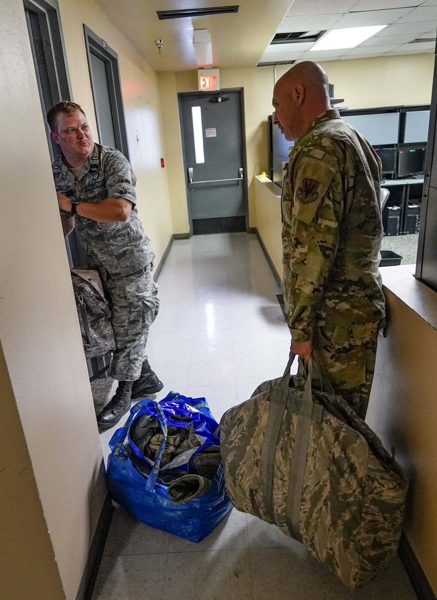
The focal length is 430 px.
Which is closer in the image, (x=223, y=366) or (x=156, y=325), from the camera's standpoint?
(x=223, y=366)

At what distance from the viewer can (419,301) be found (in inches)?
49.2

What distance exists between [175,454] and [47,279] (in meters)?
0.81

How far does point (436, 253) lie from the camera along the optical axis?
50.1 inches

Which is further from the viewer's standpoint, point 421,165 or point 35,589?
point 421,165

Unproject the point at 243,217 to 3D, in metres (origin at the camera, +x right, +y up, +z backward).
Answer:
(0.40, 1.30, -6.72)

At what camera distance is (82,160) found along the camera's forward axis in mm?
1934

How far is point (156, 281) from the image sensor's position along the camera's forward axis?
4.53 metres

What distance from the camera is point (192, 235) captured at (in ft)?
22.3

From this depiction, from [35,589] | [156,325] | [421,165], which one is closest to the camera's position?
[35,589]

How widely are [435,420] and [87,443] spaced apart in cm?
107

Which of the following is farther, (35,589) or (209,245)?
(209,245)

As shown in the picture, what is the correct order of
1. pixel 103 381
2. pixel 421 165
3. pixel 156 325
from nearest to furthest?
pixel 103 381
pixel 156 325
pixel 421 165

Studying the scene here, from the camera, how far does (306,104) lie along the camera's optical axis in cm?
133

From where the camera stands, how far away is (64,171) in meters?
1.96

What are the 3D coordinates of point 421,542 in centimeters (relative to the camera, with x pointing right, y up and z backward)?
(59, -70, -123)

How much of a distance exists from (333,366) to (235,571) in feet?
2.38

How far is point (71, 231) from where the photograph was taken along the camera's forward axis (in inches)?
75.4

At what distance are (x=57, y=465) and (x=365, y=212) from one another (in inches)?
44.1

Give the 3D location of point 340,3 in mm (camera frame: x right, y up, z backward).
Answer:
(966, 2344, -3375)

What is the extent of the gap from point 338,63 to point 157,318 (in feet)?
15.7

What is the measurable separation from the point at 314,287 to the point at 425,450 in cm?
54

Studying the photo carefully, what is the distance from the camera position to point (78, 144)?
73.3 inches
